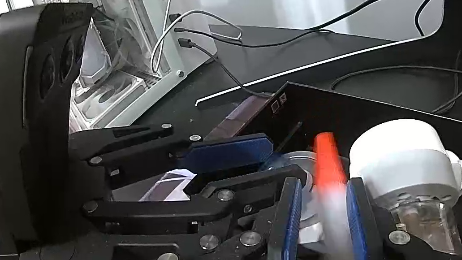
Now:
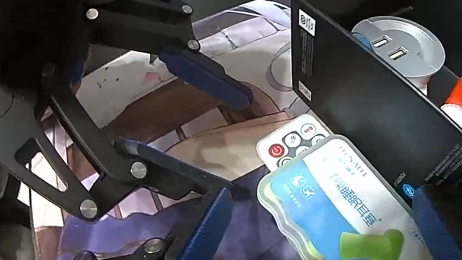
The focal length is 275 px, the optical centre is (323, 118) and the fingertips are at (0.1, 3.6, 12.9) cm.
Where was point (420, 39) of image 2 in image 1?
[307, 166]
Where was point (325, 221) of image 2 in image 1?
out of view
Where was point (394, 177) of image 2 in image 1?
out of view
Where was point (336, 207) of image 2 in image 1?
out of view
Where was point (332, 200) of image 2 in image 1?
out of view
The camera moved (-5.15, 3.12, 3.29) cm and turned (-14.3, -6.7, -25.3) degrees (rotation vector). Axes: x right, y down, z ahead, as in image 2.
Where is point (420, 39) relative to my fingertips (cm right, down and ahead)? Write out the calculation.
Same point in image 1: (307, 166)
Lens distortion: too large to triangulate
Estimated depth ≈ 15.5 cm
Right of the camera ≈ 6.0 cm
Down from the camera ≈ -4.8 cm
From the fingertips = (right, down, depth) − fingertips = (6.0, -4.8, 15.5) − (0.1, 3.6, 12.9) = (5.9, -8.4, 2.6) cm
Between the fingers? no
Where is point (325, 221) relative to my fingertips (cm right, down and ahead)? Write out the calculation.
Same point in image 1: out of view, so can't triangulate
Estimated depth ≈ 11.1 cm
Right of the camera = (x − centre x) × depth / focal length = (325 − 323) × 11.1 / 275 = 0.1 cm
Down from the camera = (y − centre y) × depth / focal length = (221 − 118) × 11.1 / 275 = 4.2 cm
From the fingertips = (right, down, depth) − fingertips = (0.1, 4.2, 11.1) − (0.1, 3.6, 12.9) = (0.0, 0.6, -1.8) cm
Between the fingers? yes
